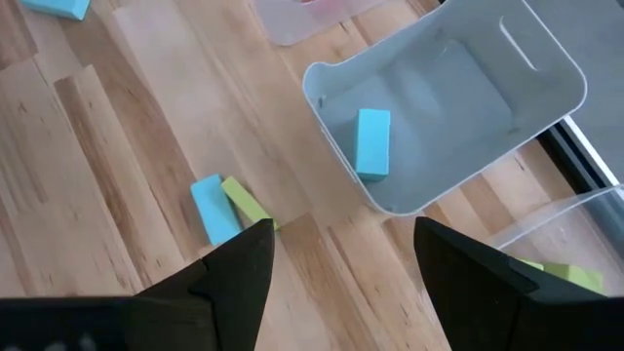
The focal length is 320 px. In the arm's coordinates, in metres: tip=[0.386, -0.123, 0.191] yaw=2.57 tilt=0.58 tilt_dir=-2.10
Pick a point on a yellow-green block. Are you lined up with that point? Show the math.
Yellow-green block: at (586, 278)
Where the gripper would land: (335, 240)
Offset right in the image ≈ 0.209 m
Offset up in the image ≈ -0.032 m
Image right, in the arm's axes = (cos(yaw), sin(yaw)) = (cos(2.57), sin(2.57)) = (-0.841, 0.541)
Image up, in the arm's axes = (-sin(yaw), cos(yaw)) = (-0.541, -0.841)
Move = offset right × image right + offset up × image up = 0.209 × (-0.841, 0.541) + (-0.032) × (-0.541, -0.841) = (-0.158, 0.140) m
Target = tip + move = (0.386, -0.123) + (-0.158, 0.140) = (0.228, 0.017) m
Length of the move = √((-0.158)² + 0.140²) = 0.211 m
Lined up (within 0.02 m)? 0.211 ≥ 0.02, so no
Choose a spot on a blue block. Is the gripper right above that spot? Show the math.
Blue block: at (371, 157)
Where the gripper would land: (335, 240)
Offset right in the image ≈ 0.033 m
Offset up in the image ≈ 0.072 m
Image right, in the arm's axes = (cos(yaw), sin(yaw)) = (cos(2.57), sin(2.57)) = (-0.841, 0.541)
Image up, in the arm's axes = (-sin(yaw), cos(yaw)) = (-0.541, -0.841)
Move = offset right × image right + offset up × image up = 0.033 × (-0.841, 0.541) + 0.072 × (-0.541, -0.841) = (-0.067, -0.043) m
Target = tip + move = (0.386, -0.123) + (-0.067, -0.043) = (0.319, -0.166) m
Length of the move = √((-0.067)² + (-0.043)²) = 0.080 m
Lined up (within 0.02 m)? 0.080 ≥ 0.02, so no
